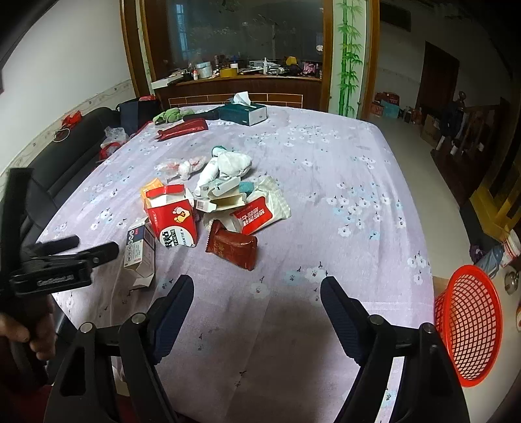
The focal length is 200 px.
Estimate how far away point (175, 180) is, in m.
0.40
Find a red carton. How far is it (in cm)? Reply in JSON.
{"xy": [173, 218], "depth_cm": 26.5}
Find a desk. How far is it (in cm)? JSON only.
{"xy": [342, 202], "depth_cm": 33.0}
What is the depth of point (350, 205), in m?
0.32
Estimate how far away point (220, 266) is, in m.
0.26
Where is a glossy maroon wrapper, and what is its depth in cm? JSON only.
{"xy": [233, 249], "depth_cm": 24.0}
